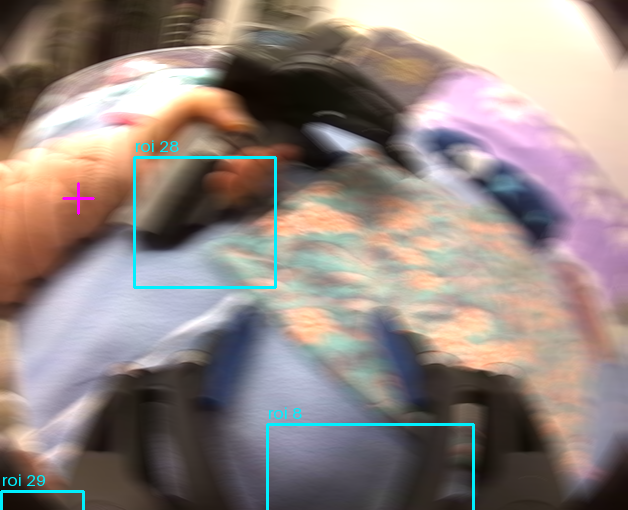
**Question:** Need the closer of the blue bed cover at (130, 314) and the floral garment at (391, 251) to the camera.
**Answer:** The blue bed cover sits closer.

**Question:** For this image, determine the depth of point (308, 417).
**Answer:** 8.9cm, roughly.

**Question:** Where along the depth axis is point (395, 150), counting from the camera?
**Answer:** Close to 17.1cm.

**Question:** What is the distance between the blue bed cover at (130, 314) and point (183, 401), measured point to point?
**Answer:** Looks like 6.8cm.

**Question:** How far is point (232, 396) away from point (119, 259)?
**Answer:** About 10.1cm.

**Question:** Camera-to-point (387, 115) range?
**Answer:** About 13.4cm from the camera.

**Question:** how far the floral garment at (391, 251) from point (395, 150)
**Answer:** Close to 8.0cm.

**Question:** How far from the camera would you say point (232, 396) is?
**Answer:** Around 8.6cm.

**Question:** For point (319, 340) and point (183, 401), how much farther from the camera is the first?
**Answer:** Close to 5.7cm.

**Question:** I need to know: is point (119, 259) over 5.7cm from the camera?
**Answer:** yes

